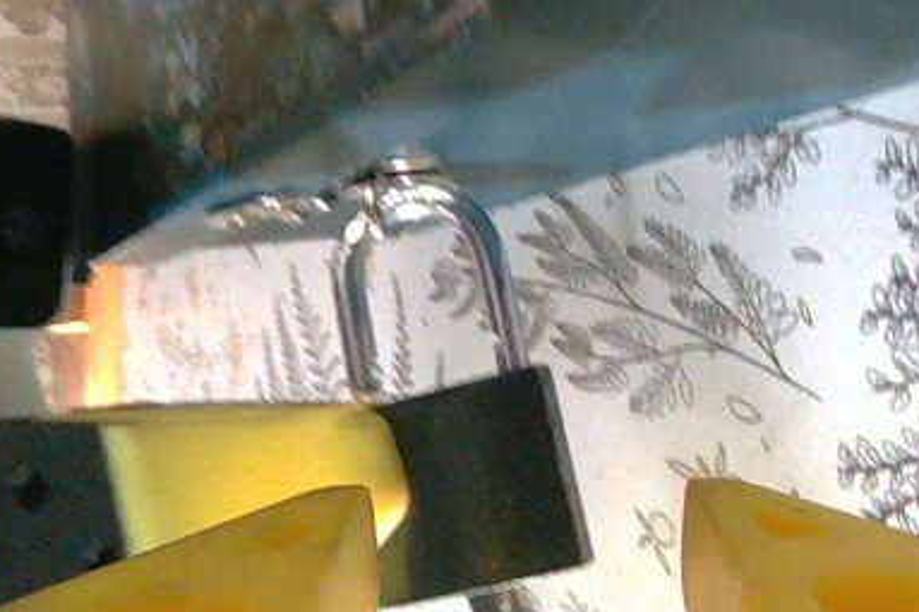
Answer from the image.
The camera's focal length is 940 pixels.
How far is the fingertip position from the padlock at [464, 481]? Report lengths in inches. Answer in JSON. Answer: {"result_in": 1.4}
